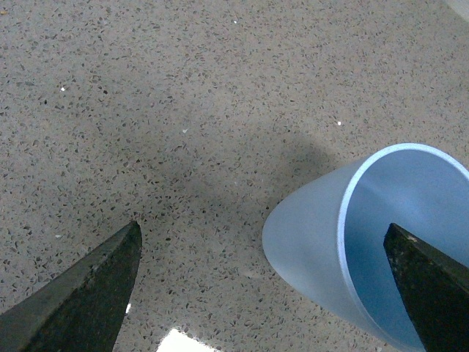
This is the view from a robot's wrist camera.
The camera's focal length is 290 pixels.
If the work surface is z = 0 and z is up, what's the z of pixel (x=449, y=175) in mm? 102
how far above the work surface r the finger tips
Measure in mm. 93
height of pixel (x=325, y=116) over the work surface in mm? 0
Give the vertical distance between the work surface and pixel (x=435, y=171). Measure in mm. 99
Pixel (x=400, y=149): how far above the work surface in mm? 108
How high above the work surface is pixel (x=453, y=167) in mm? 106
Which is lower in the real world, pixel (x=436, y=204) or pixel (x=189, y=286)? pixel (x=189, y=286)
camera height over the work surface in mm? 189
